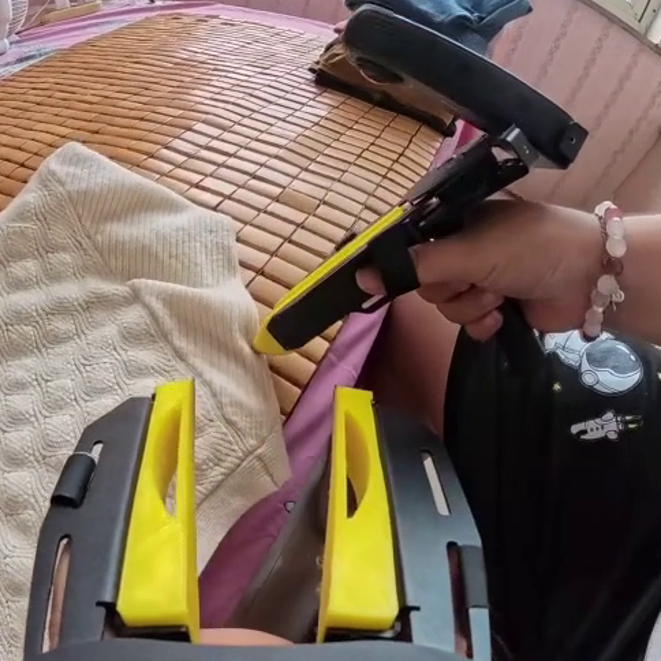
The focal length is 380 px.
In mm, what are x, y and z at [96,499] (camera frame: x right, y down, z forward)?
(-50, 36, 67)

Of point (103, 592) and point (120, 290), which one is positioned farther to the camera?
point (120, 290)

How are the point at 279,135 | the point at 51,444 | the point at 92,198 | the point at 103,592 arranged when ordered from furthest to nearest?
the point at 279,135
the point at 92,198
the point at 51,444
the point at 103,592

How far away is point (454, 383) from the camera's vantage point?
293 mm

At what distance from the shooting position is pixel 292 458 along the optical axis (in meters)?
0.256

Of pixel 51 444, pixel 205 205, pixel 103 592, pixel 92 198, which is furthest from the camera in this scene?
pixel 205 205

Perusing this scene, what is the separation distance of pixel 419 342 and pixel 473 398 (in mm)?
82

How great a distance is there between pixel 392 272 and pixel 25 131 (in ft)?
1.874

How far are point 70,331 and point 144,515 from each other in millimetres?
223

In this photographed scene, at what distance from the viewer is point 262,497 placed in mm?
217

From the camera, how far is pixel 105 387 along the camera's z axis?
8.65 inches

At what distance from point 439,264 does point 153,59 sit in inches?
28.75

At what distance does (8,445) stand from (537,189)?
1850 millimetres

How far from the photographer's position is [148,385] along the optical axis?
0.735 feet

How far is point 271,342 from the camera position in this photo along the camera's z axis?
23.1 centimetres

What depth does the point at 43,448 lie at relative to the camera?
18.7cm

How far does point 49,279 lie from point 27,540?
0.586ft

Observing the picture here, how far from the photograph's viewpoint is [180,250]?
27.2 centimetres

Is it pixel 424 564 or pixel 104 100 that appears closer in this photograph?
pixel 424 564

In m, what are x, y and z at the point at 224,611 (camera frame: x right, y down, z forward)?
(-0.061, 0.174, 0.191)

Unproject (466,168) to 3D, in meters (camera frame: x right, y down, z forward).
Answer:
(0.063, -0.074, 0.166)

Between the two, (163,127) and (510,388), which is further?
(163,127)

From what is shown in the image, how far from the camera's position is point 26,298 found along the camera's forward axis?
8.30 inches
